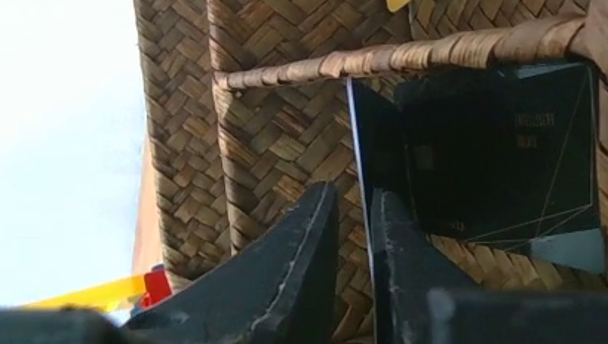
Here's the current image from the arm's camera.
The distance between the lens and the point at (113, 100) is 0.673m.
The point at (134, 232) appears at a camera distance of 0.883m.
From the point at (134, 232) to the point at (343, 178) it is 0.702m.
